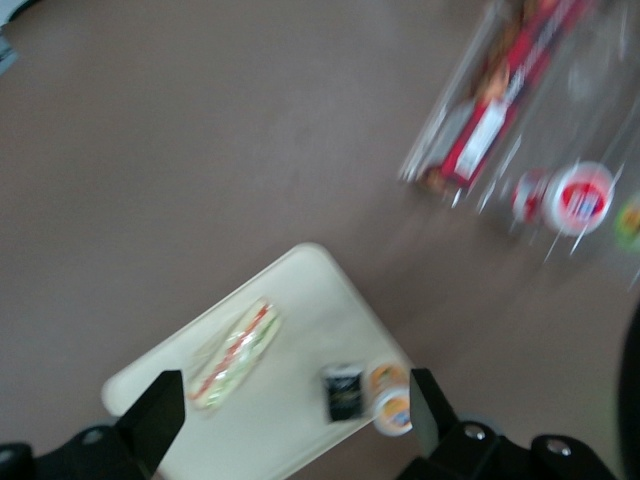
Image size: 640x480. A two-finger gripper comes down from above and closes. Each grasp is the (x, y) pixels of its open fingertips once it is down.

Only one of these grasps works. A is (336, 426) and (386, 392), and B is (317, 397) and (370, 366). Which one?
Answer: B

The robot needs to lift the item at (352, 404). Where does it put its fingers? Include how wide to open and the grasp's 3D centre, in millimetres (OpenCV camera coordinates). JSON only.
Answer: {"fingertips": [[321, 386], [366, 384]], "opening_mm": 63, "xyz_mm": [28, 205, 543]}

